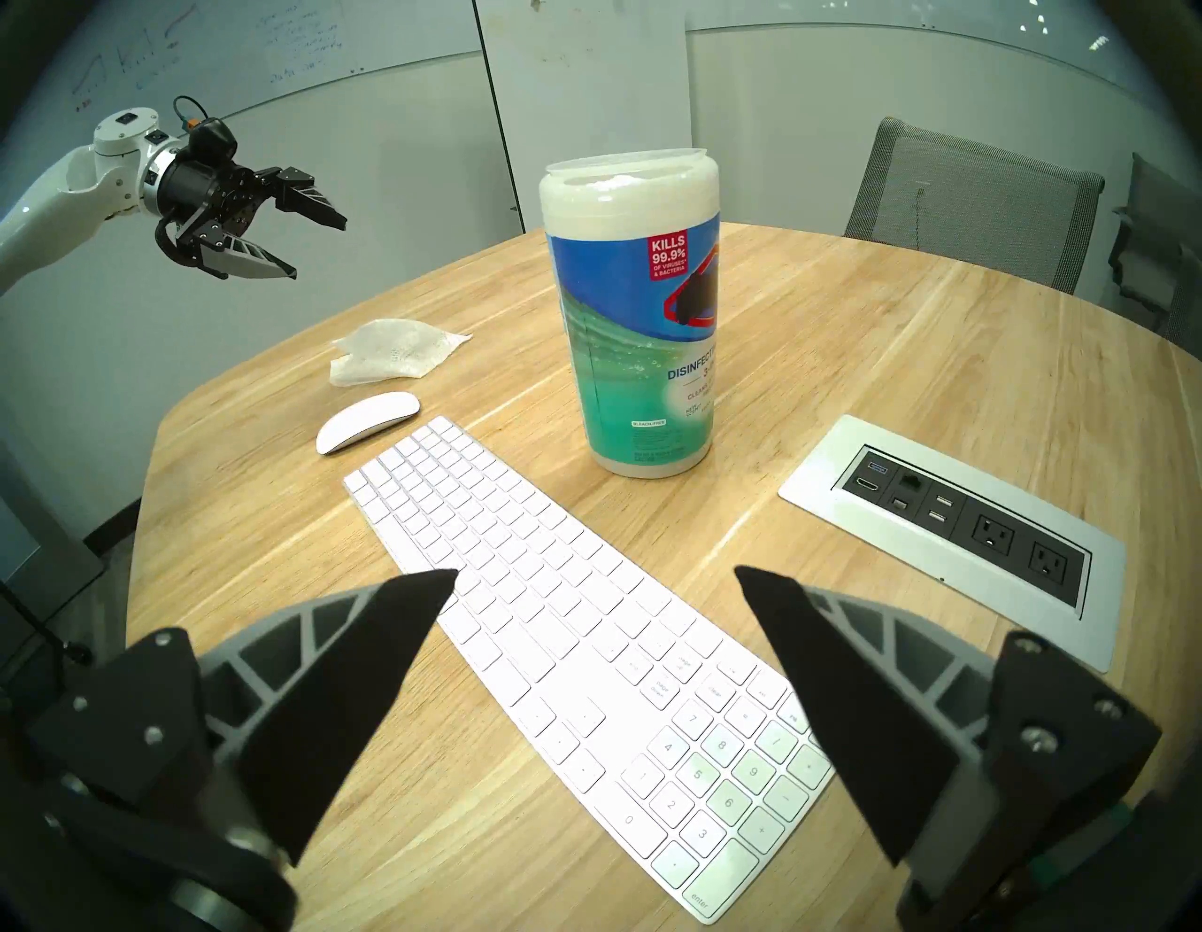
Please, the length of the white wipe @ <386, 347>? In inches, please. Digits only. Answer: 6.1
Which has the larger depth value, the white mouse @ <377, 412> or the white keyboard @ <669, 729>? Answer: white mouse
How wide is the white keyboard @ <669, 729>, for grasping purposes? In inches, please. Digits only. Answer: 4.5
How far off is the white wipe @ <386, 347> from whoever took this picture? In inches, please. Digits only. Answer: 22.3
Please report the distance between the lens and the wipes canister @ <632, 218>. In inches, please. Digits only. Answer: 9.1
